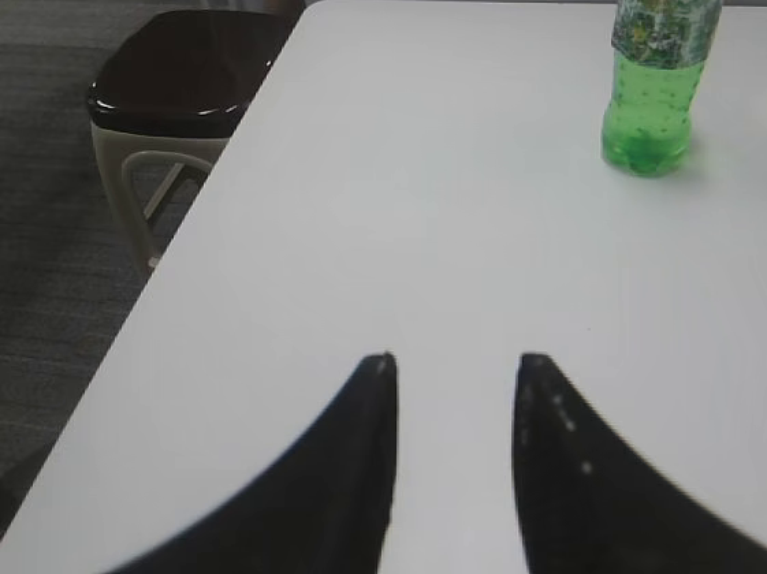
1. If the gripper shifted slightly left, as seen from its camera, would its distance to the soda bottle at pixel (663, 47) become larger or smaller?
larger
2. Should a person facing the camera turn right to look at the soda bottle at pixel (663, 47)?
no
